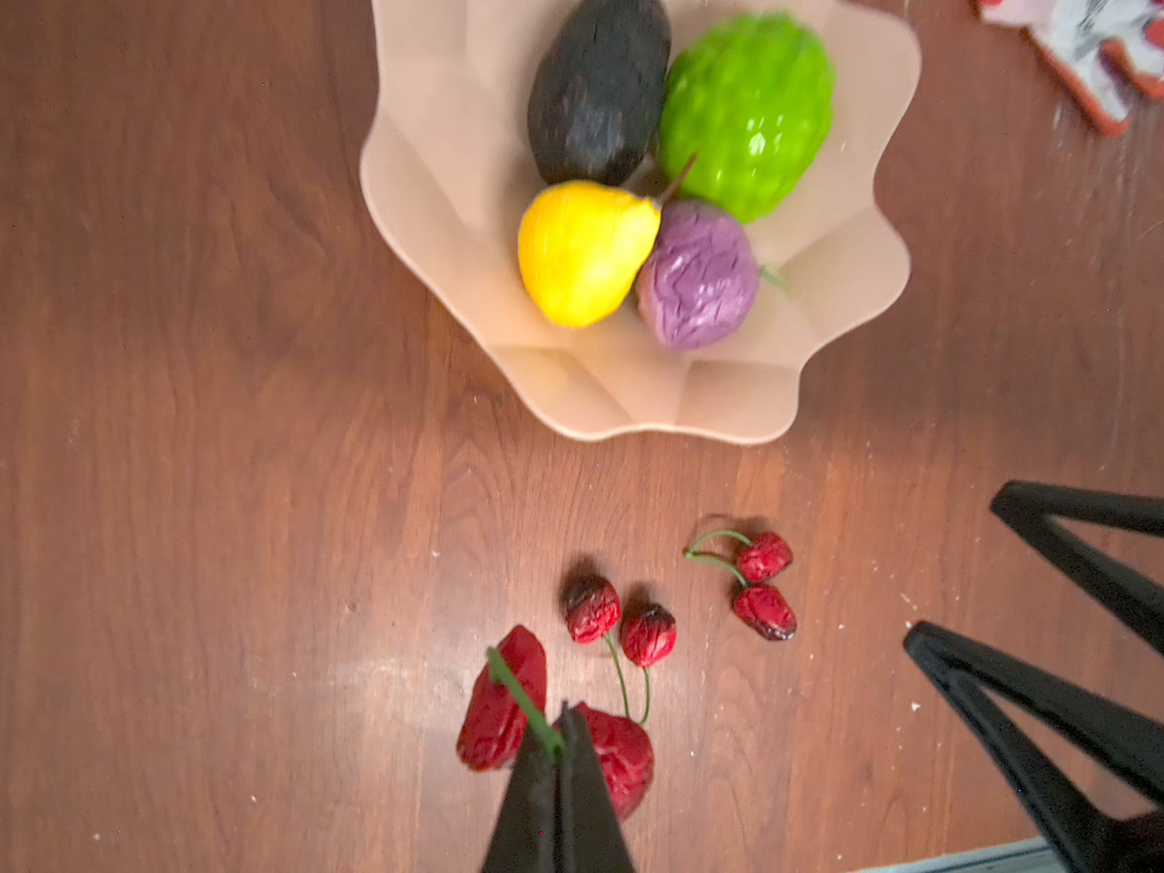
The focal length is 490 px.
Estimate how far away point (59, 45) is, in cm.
19.7
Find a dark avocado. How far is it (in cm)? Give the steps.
Position in the image: (600, 77)
Endpoints: (531, 91), (665, 93)
Apparent size = √((665 − 531)² + (93 − 91)²) = 134 px
Actual size ≈ 5.7 cm
Depth = focal length × actual size / apparent size = 490 × 5.7 / 134 = 20.8 cm
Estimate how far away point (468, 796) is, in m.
0.257
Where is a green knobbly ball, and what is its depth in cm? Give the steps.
Position in the image: (751, 86)
Endpoints: (672, 67), (818, 151)
Apparent size = √((818 − 672)² + (151 − 67)²) = 168 px
Actual size ≈ 7.1 cm
Depth = focal length × actual size / apparent size = 490 × 7.1 / 168 = 20.7 cm
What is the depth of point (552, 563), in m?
0.264
